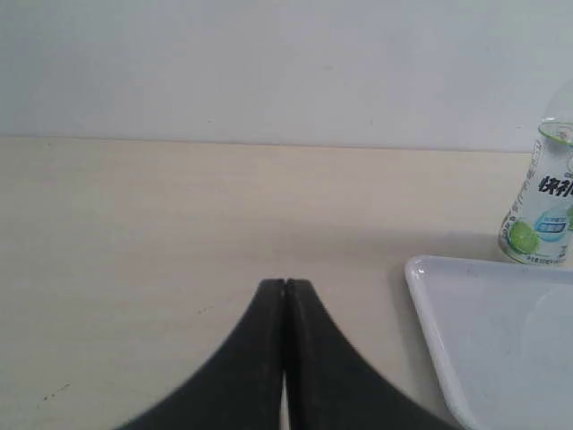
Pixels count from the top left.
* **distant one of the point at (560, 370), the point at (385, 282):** point at (385, 282)
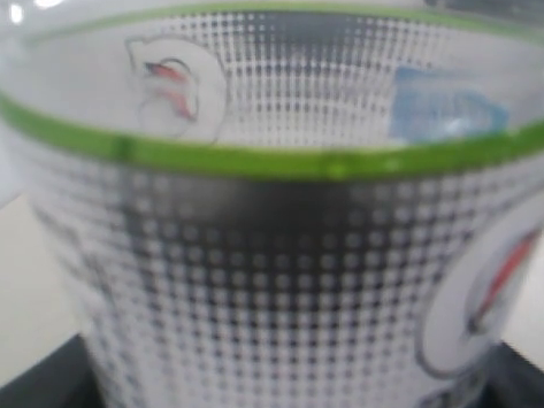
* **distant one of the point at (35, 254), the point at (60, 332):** point at (35, 254)
